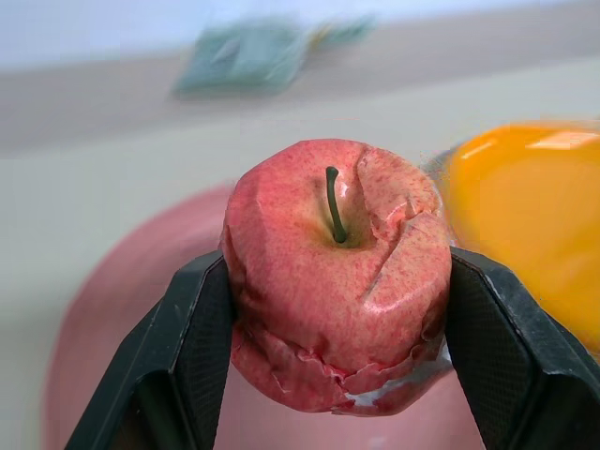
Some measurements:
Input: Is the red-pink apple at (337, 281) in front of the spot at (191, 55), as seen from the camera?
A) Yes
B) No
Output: A
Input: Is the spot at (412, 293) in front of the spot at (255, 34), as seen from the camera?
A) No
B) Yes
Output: B
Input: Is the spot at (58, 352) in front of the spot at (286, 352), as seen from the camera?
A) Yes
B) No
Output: B
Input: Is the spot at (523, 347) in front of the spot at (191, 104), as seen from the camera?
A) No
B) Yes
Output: B
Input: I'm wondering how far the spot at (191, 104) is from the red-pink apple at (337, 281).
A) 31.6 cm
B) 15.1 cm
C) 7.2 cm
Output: A
